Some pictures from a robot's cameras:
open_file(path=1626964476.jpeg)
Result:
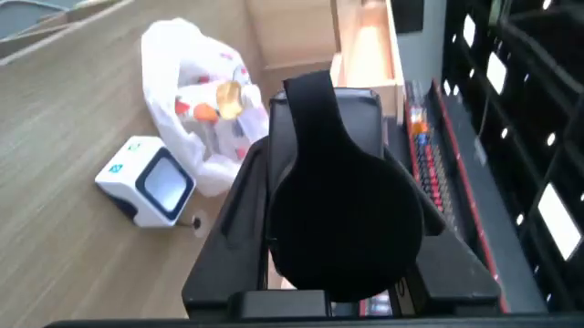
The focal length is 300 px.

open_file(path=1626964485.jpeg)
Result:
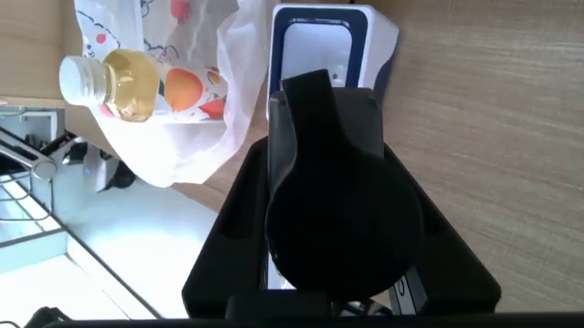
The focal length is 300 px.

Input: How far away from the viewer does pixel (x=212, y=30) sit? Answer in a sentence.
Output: I'd estimate 37.7 centimetres.
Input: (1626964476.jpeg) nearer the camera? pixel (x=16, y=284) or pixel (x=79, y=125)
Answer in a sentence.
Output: Pixel (x=16, y=284) is closer.
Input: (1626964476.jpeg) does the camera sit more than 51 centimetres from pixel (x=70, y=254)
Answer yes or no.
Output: No
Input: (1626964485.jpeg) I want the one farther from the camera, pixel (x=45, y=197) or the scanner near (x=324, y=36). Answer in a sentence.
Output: Pixel (x=45, y=197) is further.
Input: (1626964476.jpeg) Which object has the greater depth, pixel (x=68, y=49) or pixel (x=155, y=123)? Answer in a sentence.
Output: I'd go with pixel (x=155, y=123).
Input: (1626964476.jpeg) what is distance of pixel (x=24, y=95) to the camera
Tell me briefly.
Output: 32.4 centimetres from the camera.
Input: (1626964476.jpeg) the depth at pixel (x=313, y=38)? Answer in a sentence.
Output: I'd say 89.6 centimetres.
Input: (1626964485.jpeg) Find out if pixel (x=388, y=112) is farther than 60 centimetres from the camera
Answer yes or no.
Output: No
